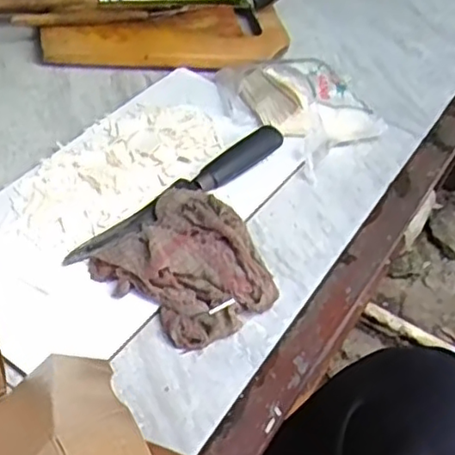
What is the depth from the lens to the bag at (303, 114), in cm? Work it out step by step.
Edge pixels: (214, 75), (314, 176)
True size across the view ≈ 14.7 cm
Apparent size = sqrt((314 - 214)^2 + (176 - 75)^2) = 142 px
Focal length ≈ 660 px
Depth = focal length * true size / apparent size = 660 * 14.7 / 142 = 68.3 cm
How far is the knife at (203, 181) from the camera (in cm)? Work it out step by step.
Edge pixels: (67, 265), (278, 129)
True size across the view ≈ 22.2 cm
Apparent size = sqrt((278 - 67)^2 + (265 - 129)^2) = 251 px
Depth = focal length * true size / apparent size = 660 * 22.2 / 251 = 58.4 cm
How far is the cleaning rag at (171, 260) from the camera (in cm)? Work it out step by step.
Edge pixels: (160, 196), (264, 312)
True size across the view ≈ 12.6 cm
Apparent size = sqrt((264 - 160)^2 + (312 - 196)^2) = 156 px
Depth = focal length * true size / apparent size = 660 * 12.6 / 156 = 53.3 cm
